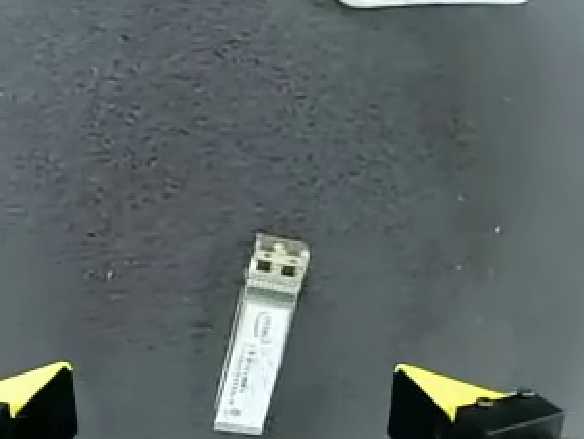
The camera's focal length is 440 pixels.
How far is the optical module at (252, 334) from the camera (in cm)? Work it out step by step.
Actual size ≈ 1.4 cm
Endpoints: (233, 329), (285, 343)
Size in pixels = √((285 − 233)² + (343 − 329)²) = 54 px
Depth = focal length × actual size ÷ size in pixels = 440 × 1.4 ÷ 54 = 11.4 cm
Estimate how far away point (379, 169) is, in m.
0.12
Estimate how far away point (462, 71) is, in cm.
11.6
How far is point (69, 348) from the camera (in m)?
0.12
